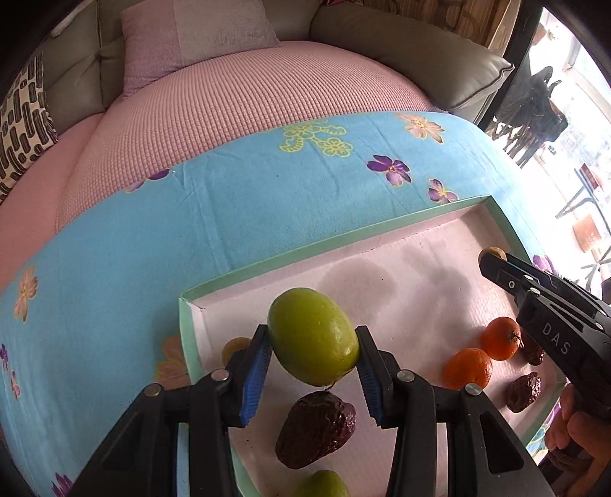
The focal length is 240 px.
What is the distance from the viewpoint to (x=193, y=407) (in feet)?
0.190

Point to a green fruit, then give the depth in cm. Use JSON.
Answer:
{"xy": [313, 337], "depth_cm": 9.4}

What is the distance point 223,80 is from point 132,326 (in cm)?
39.4

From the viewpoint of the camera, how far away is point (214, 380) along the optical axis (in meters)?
0.072

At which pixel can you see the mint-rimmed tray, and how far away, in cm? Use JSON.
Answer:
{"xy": [345, 239], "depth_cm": 15.5}

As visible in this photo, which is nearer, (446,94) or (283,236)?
(283,236)

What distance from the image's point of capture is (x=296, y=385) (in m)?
0.137

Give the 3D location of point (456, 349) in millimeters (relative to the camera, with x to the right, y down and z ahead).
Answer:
(115, 63, 150)

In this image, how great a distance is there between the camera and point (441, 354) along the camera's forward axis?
0.149 metres

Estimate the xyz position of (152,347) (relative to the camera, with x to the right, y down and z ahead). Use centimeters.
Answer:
(-11.8, 5.8, 14.0)

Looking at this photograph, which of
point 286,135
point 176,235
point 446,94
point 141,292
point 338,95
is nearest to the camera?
point 141,292

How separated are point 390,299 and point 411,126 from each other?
258 millimetres

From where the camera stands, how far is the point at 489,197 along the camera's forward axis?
183mm

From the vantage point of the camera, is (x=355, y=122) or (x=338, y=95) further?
(x=338, y=95)

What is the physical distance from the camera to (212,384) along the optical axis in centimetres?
7.0

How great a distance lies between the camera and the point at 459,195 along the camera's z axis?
0.217 meters

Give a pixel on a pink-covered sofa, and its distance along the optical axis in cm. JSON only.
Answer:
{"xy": [229, 84], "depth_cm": 27.7}

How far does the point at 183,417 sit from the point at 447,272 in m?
0.205

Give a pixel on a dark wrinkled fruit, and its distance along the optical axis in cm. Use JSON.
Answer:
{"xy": [315, 430], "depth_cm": 10.0}

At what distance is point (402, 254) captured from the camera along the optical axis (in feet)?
0.589

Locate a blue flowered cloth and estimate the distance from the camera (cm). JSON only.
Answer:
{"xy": [191, 229], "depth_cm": 17.8}

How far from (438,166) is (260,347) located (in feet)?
0.901

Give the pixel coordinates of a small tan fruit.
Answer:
[235,346]
